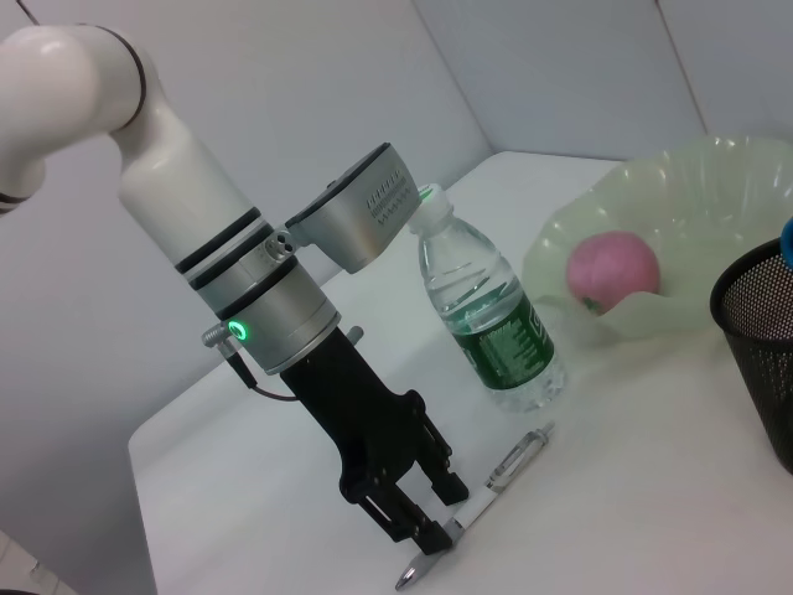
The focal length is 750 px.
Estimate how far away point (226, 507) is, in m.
0.660
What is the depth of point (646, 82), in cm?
68.4
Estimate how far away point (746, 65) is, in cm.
57.4
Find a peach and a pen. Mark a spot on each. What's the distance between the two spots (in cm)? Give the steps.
Peach: at (613, 272), depth: about 54.7 cm
Pen: at (519, 458), depth: about 51.1 cm
Gap across the image: about 14.8 cm
Depth gap = 54.7 - 51.1 = 3.6 cm
Distance = sqrt(gap across the image^2 + depth gap^2) = sqrt(14.8^2 + 3.6^2) = 15.2 cm
